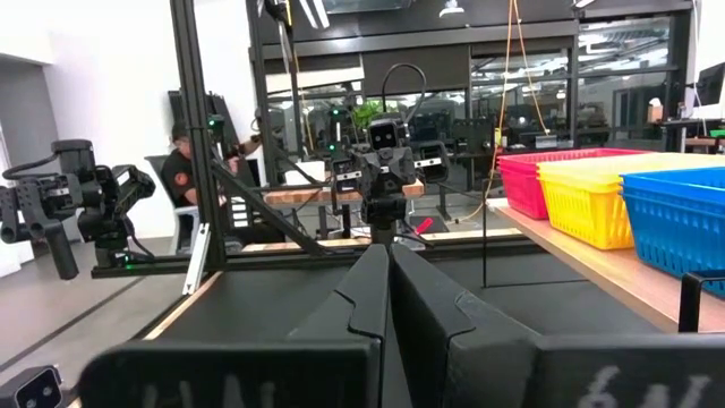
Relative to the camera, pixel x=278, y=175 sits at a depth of 211 cm.
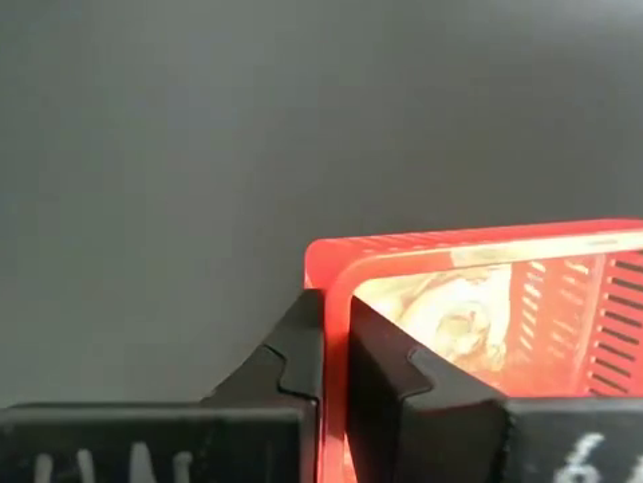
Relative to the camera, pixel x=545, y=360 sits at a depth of 18 cm.
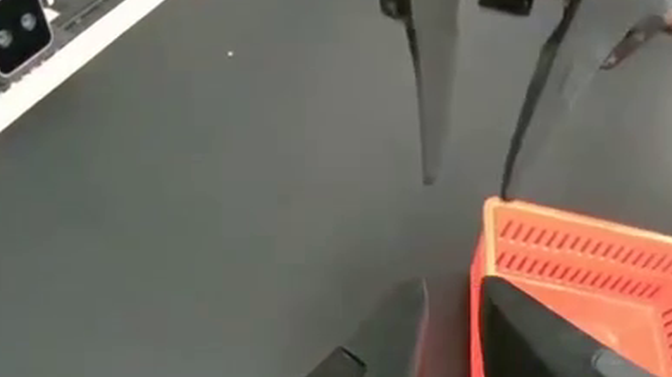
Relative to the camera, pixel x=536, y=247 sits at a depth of 31 cm.
